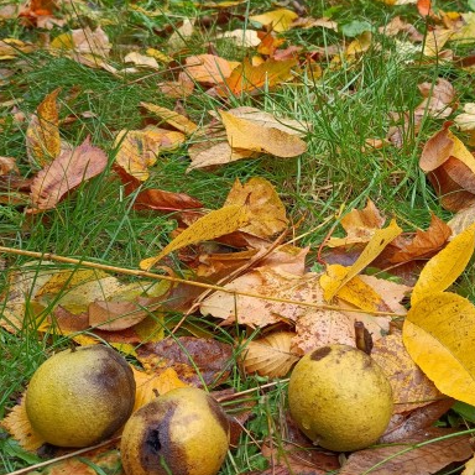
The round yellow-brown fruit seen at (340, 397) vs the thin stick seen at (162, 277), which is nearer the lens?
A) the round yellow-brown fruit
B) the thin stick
A
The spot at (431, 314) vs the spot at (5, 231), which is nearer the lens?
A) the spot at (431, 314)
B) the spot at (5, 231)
A
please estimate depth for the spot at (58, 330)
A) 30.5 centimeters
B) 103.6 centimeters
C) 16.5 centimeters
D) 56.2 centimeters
D
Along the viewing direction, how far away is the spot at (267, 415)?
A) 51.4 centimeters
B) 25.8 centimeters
A
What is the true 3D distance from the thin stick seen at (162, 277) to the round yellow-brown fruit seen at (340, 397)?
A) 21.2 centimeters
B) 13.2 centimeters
B
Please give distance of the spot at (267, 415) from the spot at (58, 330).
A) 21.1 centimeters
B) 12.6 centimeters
B
